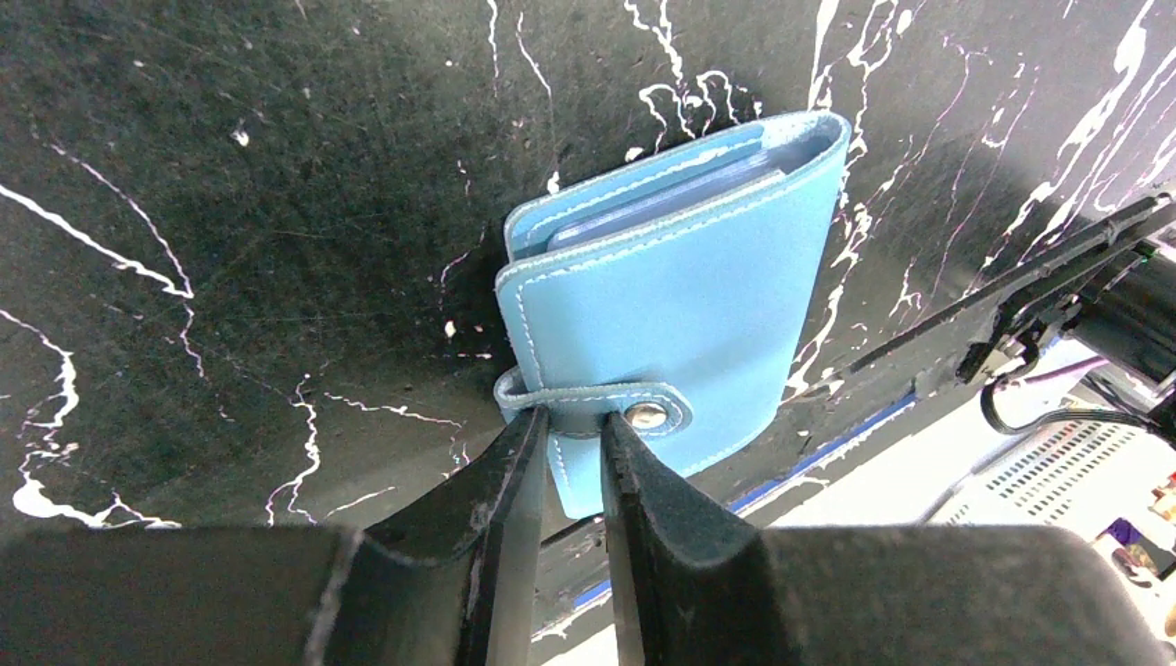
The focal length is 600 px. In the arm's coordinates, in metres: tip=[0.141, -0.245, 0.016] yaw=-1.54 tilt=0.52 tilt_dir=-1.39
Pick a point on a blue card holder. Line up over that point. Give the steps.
Blue card holder: at (655, 304)
Spot straight below the gripper: (567, 410)
Offset right in the image ≈ 0.015 m
Offset up in the image ≈ 0.037 m
Image right, in the arm's axes = (cos(yaw), sin(yaw)) = (cos(-1.54), sin(-1.54)) = (0.031, -1.000)
Image up, in the arm's axes = (-sin(yaw), cos(yaw)) = (1.000, 0.031)
Move = offset right · image right + offset up · image up = 0.015 · (0.031, -1.000) + 0.037 · (1.000, 0.031) = (0.037, -0.014) m
New position = tip + move = (0.141, -0.245) + (0.037, -0.014) = (0.178, -0.259) m
Length of the move = √(0.037² + (-0.014)²) = 0.040 m
Lined up already (within 0.02 m)? 0.040 ≥ 0.02, so no
